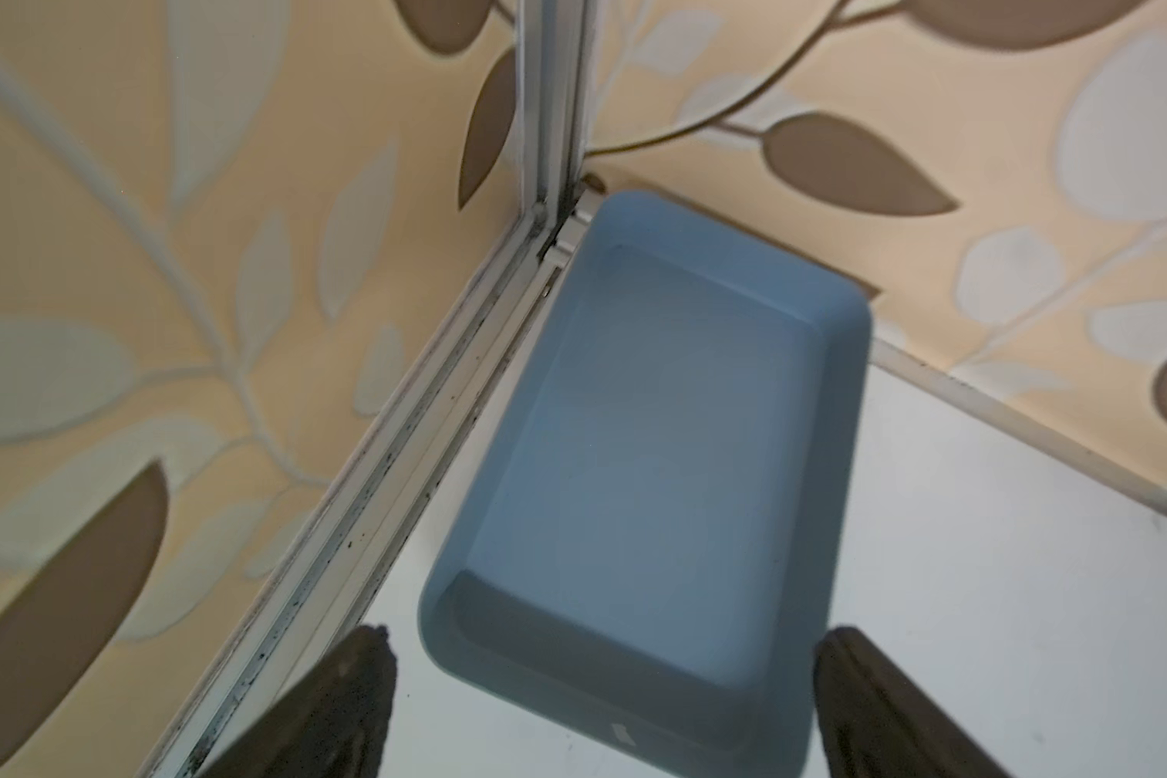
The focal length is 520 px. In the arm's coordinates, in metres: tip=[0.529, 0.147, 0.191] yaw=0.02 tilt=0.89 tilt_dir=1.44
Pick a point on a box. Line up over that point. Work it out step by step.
Box: at (639, 460)
Where the gripper would land: (544, 615)
Error right in the image ~ 0.054 m
Error up in the image ~ 0.080 m
Image right, in the arm's axes = (cos(yaw), sin(yaw)) = (cos(0.02), sin(0.02)) = (1.000, 0.020)
Image up, in the arm's axes = (-sin(yaw), cos(yaw)) = (-0.020, 1.000)
Move = error right * image right + error up * image up = 0.054 * (1.000, 0.020) + 0.080 * (-0.020, 1.000) = (0.052, 0.081) m
Goal = tip + move = (0.529, 0.147) + (0.052, 0.081) = (0.581, 0.228) m
Length of the move = sqrt(0.052**2 + 0.081**2) = 0.096 m
Lined up already (within 0.02 m)? 0.096 >= 0.02, so no
